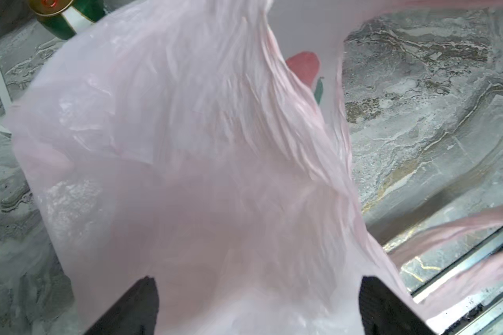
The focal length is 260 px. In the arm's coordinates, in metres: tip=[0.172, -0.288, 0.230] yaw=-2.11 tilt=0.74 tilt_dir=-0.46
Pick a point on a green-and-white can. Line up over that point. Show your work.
Green-and-white can: at (65, 3)
Spot straight below the gripper: (270, 245)
Error right in the image ~ -0.192 m
Error up in the image ~ 0.216 m
Image right, in the arm's axes = (cos(yaw), sin(yaw)) = (cos(-2.11), sin(-2.11)) = (-0.513, -0.858)
Image up, in the arm's axes = (-sin(yaw), cos(yaw)) = (0.858, -0.513)
Move = error right * image right + error up * image up = -0.192 * (-0.513, -0.858) + 0.216 * (0.858, -0.513) = (0.284, 0.054) m
Goal = tip + move = (0.172, -0.288) + (0.284, 0.054) = (0.456, -0.234) m
Length of the move = sqrt(0.284**2 + 0.054**2) = 0.289 m
Lined up already (within 0.02 m)? 0.289 >= 0.02, so no
